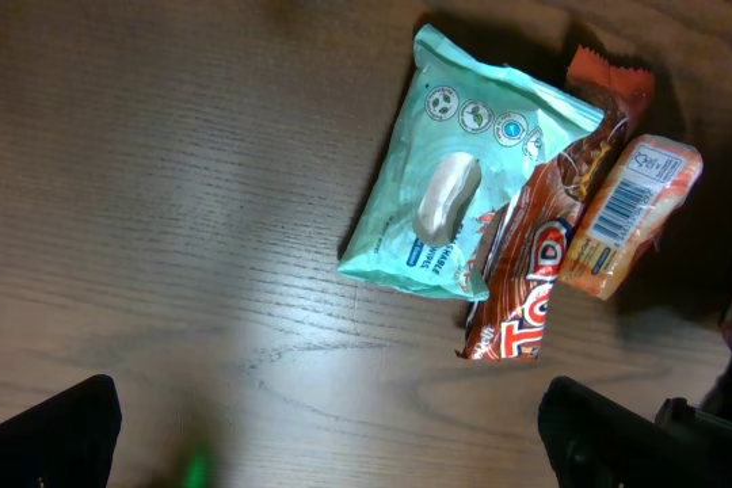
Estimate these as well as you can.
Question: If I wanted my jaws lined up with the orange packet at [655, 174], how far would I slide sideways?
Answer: 5.9 inches right

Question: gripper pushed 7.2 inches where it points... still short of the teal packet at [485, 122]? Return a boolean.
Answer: false

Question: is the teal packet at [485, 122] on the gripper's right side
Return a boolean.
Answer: true

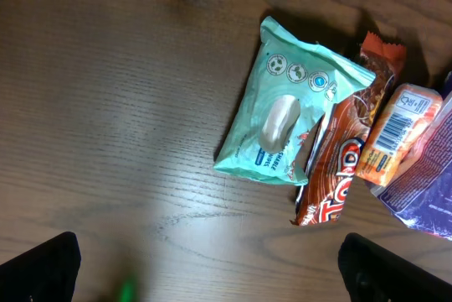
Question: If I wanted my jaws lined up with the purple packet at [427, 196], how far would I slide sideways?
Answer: 6.7 inches right

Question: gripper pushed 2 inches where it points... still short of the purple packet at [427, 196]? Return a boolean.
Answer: true

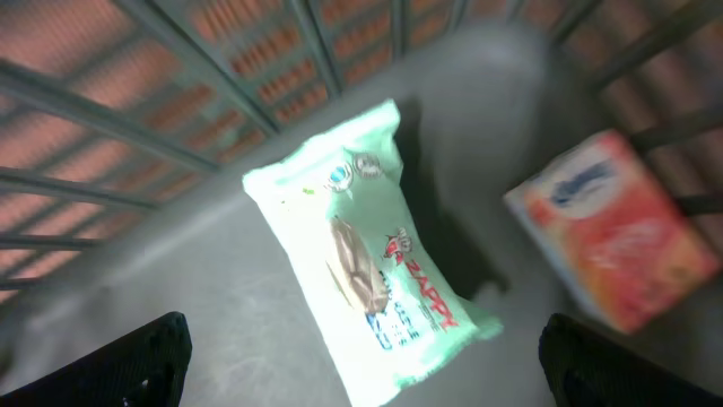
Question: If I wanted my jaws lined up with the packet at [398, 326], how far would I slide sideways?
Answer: 0.6 inches right

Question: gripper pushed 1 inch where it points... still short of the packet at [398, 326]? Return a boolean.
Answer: true

